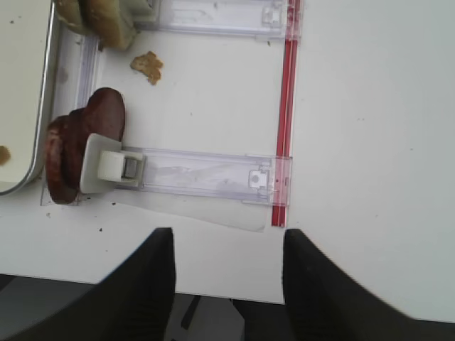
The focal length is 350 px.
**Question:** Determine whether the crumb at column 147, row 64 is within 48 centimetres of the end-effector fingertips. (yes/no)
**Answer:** Yes.

